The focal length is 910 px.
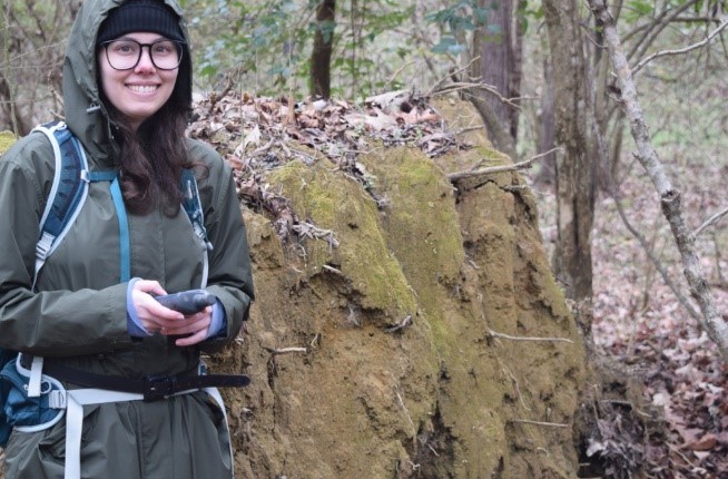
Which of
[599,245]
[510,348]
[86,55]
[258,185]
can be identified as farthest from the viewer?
[599,245]

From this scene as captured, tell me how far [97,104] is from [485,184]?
11.2 ft

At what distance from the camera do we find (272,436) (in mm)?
3853

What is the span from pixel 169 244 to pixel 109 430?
23.0 inches

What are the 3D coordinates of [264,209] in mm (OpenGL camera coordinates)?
(-454, 134, -4151)

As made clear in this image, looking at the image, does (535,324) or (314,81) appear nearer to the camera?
(535,324)

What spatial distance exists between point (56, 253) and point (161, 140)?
53 cm

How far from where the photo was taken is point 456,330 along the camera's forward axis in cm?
505

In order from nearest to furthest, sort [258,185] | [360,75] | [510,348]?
[258,185]
[510,348]
[360,75]

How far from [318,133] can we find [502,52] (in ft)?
19.8

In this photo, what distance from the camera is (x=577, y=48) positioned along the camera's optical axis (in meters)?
8.17

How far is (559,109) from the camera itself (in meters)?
8.25

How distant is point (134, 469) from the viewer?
265 cm

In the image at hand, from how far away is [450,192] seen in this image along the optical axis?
17.4 ft

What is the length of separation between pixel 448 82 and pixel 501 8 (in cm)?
453

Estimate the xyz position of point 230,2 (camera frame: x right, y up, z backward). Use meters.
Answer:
(-1.25, 2.22, -8.51)

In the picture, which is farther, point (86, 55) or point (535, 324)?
point (535, 324)

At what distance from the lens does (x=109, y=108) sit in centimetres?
288

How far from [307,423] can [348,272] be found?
703 mm

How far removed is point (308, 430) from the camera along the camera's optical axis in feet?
13.2

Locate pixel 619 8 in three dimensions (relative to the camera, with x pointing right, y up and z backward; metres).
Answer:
(2.69, 2.43, -9.59)

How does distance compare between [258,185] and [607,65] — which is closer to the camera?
[258,185]

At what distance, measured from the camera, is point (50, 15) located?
11.4 metres
